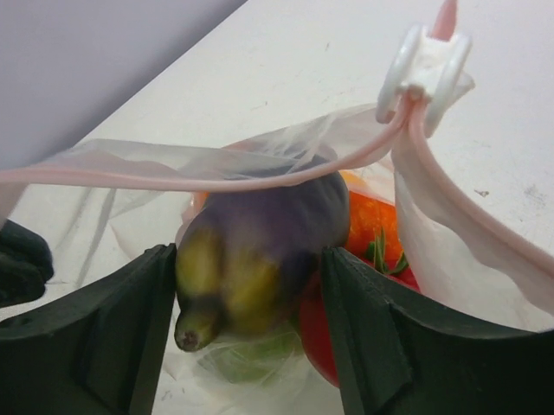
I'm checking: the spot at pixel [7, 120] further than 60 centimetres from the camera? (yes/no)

no

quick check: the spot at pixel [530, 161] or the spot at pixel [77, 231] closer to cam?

the spot at pixel [530, 161]

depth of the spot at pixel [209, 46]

55.0 centimetres

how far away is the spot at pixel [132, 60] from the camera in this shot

53.2 centimetres

